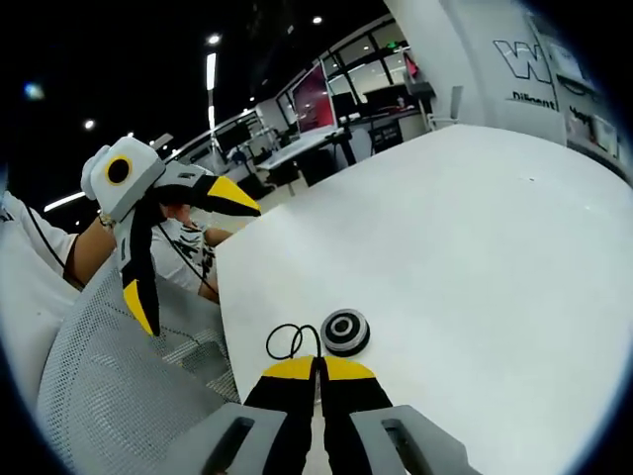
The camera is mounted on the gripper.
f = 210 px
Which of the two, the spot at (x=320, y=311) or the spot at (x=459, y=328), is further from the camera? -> The spot at (x=320, y=311)
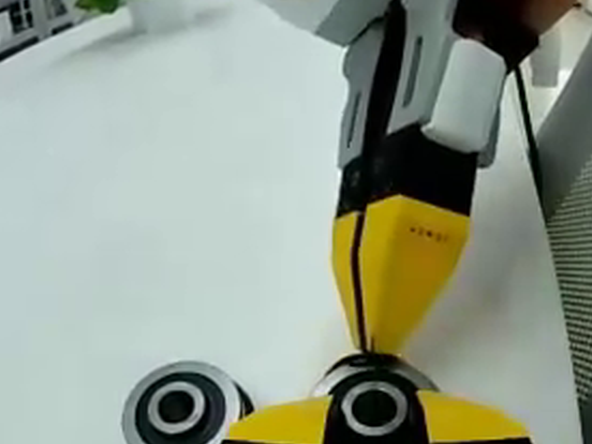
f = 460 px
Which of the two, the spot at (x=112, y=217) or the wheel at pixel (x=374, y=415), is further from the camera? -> The spot at (x=112, y=217)
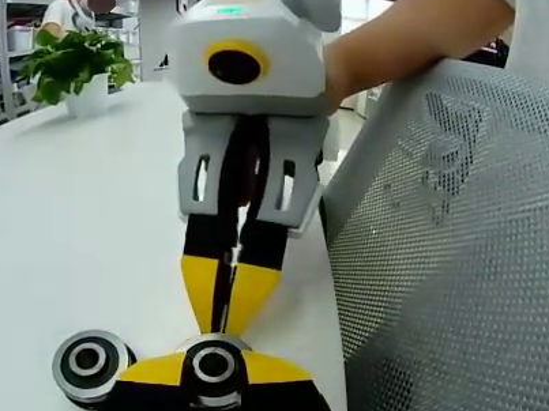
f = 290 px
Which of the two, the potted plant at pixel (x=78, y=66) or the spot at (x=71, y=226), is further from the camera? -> The potted plant at pixel (x=78, y=66)
